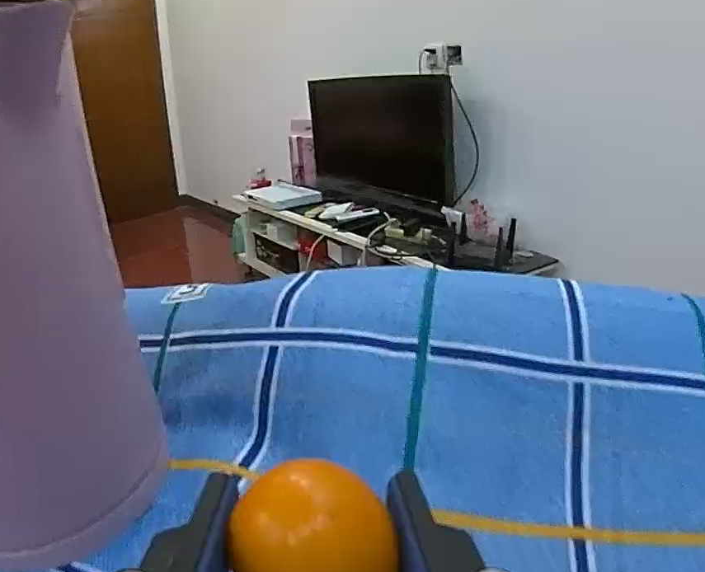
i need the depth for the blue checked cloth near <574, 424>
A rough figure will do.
~216 millimetres

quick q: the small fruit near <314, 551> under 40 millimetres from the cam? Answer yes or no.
no

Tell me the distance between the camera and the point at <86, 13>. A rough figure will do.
~3315 millimetres

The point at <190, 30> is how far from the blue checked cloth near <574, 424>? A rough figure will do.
~3925 millimetres

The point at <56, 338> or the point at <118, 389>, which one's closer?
the point at <56, 338>

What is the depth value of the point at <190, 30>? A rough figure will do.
~3330 millimetres

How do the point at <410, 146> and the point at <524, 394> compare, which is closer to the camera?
the point at <524, 394>

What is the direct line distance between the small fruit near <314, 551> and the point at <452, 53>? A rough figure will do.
~1777 millimetres

